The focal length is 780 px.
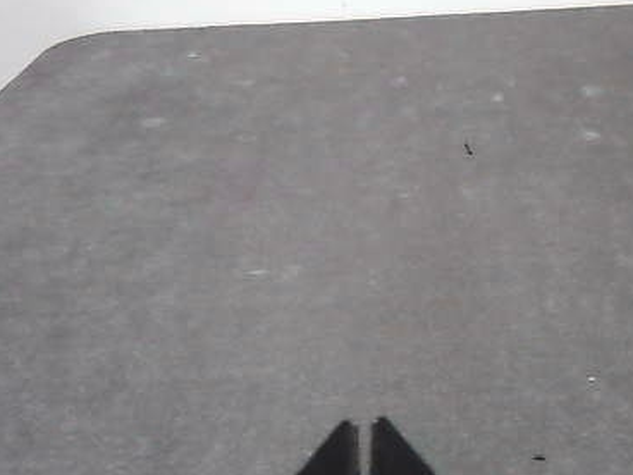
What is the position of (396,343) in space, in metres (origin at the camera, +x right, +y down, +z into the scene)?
(0.033, 0.044, 0.321)

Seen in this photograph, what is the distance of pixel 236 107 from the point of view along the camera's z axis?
1.805 feet

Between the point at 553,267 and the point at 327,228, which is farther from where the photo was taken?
the point at 327,228

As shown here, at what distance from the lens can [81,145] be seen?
1.677 feet

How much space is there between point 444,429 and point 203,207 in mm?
206

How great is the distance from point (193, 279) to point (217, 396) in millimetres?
83

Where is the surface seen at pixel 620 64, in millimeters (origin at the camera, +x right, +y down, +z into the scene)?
(221, -126, 562)

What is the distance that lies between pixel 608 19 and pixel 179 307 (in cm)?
47.4

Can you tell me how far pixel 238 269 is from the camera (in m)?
0.377

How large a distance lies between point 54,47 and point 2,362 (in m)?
0.436

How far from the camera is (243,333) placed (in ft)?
1.100

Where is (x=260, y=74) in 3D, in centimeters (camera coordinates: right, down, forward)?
(-4.2, -12.4, 60.3)

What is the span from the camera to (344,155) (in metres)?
0.472

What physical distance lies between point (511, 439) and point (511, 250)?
121 millimetres

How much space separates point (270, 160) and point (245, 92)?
0.119m

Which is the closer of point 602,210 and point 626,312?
point 626,312

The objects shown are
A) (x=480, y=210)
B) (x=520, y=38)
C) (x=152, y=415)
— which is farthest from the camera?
(x=520, y=38)

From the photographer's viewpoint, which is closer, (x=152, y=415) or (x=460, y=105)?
(x=152, y=415)

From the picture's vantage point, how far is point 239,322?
0.341 metres

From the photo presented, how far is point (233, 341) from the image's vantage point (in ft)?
1.087

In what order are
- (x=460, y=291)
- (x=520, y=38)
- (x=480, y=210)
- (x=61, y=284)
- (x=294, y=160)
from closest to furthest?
(x=460, y=291)
(x=61, y=284)
(x=480, y=210)
(x=294, y=160)
(x=520, y=38)

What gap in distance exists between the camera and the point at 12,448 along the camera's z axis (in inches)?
11.45

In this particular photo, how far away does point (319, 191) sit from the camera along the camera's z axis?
0.434m
